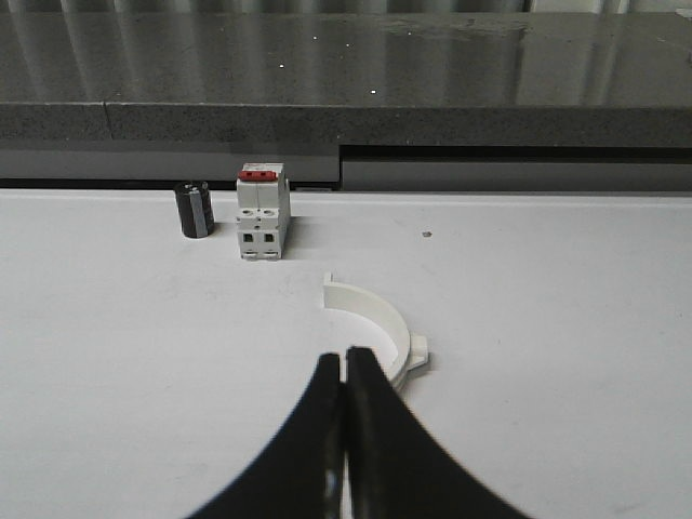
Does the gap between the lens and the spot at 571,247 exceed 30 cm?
yep
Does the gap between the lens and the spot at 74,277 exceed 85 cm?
nope
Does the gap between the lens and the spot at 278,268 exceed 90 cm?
nope
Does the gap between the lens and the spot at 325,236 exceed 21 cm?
yep
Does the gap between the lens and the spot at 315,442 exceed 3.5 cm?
yep
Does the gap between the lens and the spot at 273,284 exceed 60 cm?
nope
